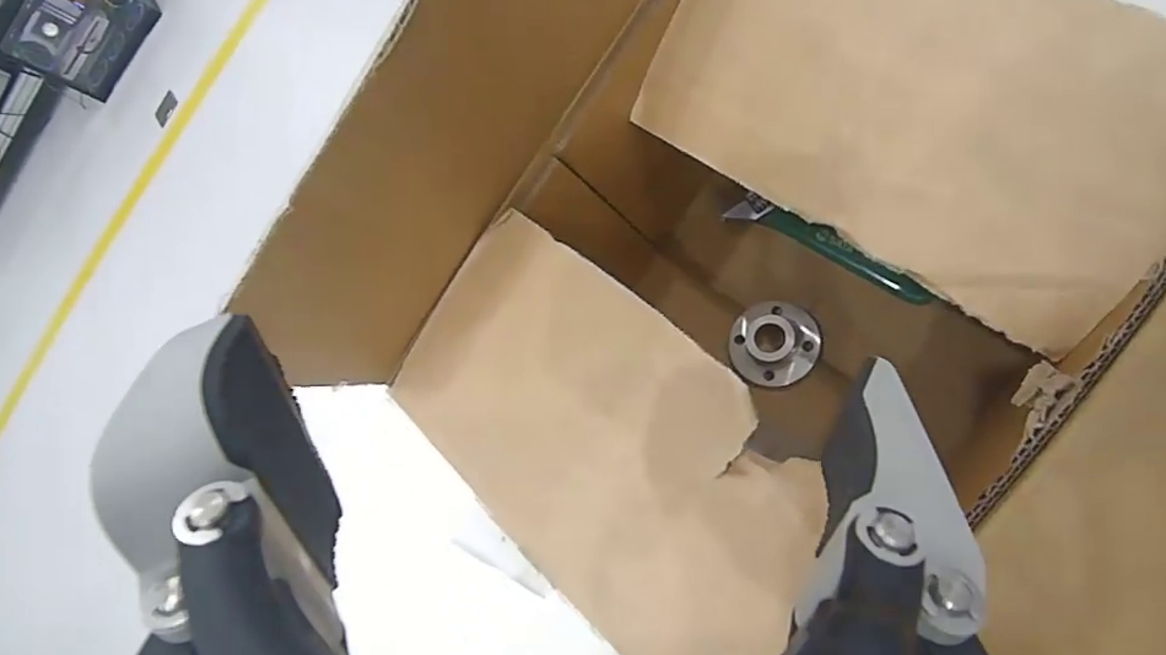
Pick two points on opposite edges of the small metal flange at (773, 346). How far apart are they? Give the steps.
Actual size ≈ 5.7 cm
Edges: (728, 346), (821, 346)
Size in pixels = 821 − 728 = 93 px
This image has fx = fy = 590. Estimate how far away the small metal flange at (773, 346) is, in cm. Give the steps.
Distance = focal length × actual size ÷ size in pixels = 590 × 5.7 ÷ 93 = 36.2 cm
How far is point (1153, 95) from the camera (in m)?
0.18
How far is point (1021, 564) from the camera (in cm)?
15.9
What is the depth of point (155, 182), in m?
2.04
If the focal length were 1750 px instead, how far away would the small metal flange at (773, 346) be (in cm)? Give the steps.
Distance = focal length × actual size ÷ size in pixels = 1750 × 5.7 ÷ 93 = 107.3 cm
